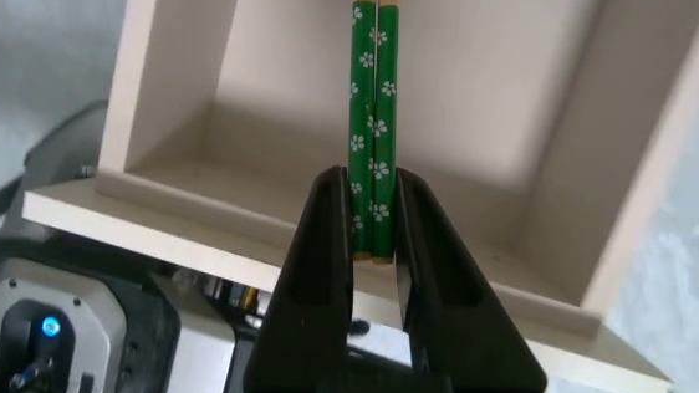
<question>Estimate the distance from the camera to pixel [253, 40].
1. 850 millimeters
2. 389 millimeters</question>
<answer>2.</answer>
<question>Estimate the distance from the camera to pixel [41, 85].
1. 1663 millimeters
2. 3620 millimeters
3. 764 millimeters</question>
<answer>3.</answer>
<question>Estimate the distance from the camera to pixel [250, 260].
1. 242 millimeters
2. 126 millimeters
3. 66 millimeters</question>
<answer>1.</answer>
